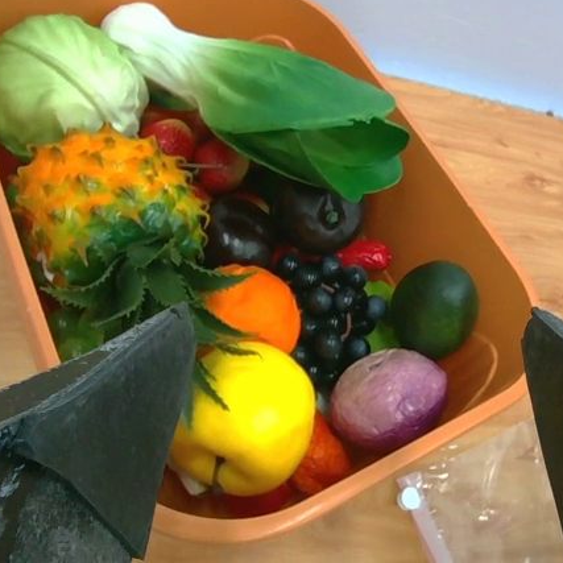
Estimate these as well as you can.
Query: Is the food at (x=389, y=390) within the 8.3 centimetres mark from the gripper's fingertips when measured in a straight line? (yes/no)
Result: no
Query: The spot occupied by the food at (x=389, y=390) is where the green avocado at (x=433, y=306) needs to end up; what move in the camera's left/right, up/down and forward/back directions gets it there? Give it in centimeters. Positive means right and down and forward.
Result: (-2.9, 4.6, -3.0)
